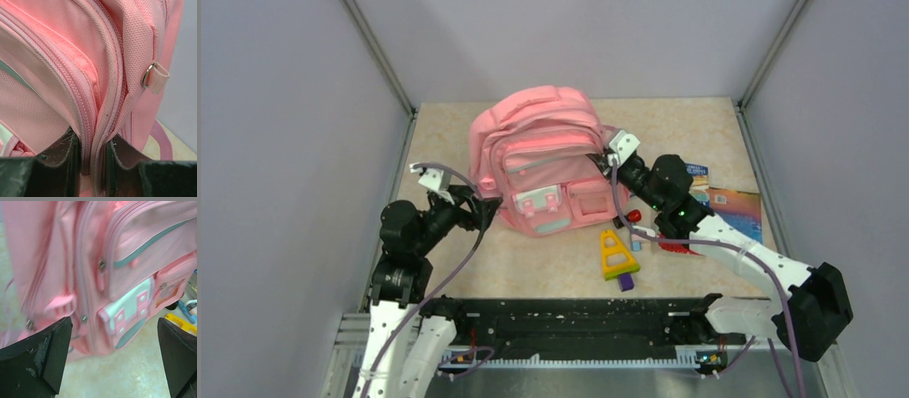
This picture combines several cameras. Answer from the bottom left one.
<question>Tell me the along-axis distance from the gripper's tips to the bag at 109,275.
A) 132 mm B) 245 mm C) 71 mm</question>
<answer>C)</answer>
